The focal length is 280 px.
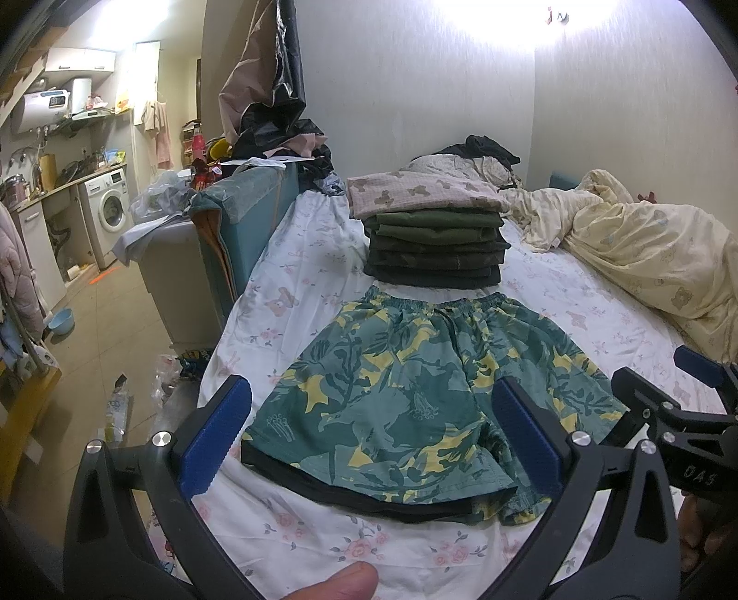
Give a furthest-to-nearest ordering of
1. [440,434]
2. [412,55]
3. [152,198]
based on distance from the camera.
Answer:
[412,55]
[152,198]
[440,434]

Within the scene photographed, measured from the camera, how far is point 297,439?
0.899 ft

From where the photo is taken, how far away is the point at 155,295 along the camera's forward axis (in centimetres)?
69.8

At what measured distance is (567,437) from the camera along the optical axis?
0.06 m

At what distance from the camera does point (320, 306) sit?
0.50 m

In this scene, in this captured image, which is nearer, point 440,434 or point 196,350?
point 440,434

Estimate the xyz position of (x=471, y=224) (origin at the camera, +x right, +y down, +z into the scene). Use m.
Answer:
(0.193, -0.138, 0.508)

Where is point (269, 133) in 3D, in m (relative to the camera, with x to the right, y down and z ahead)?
(-0.373, -0.601, 0.875)

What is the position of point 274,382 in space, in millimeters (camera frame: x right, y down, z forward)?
(-127, 113, 348)

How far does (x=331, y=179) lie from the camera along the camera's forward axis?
126.7cm

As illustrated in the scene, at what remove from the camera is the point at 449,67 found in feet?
3.87

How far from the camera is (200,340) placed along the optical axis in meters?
0.78

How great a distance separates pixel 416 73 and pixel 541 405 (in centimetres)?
164.4

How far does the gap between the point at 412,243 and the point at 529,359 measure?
0.29 m

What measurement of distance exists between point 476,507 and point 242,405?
0.24 meters

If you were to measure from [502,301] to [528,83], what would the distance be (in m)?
1.71

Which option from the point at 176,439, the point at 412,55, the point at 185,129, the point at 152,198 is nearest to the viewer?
the point at 176,439

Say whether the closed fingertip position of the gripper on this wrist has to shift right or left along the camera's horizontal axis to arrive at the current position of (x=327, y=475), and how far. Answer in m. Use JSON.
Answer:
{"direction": "left", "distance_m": 0.041}

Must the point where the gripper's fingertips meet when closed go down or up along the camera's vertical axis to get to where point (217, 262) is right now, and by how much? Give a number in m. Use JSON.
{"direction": "up", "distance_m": 0.096}

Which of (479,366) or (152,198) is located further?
(152,198)

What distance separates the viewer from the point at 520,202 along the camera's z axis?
1010 mm

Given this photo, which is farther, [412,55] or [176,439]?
[412,55]

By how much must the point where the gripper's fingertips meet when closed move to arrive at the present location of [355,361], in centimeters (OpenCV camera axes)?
(-2.0, 5.1, 24.7)

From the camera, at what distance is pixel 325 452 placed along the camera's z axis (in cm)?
26.4

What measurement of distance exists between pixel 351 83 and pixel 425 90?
41.0 cm

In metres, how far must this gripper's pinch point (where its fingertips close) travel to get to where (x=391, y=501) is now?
0.17

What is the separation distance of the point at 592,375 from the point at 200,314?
93.3 cm
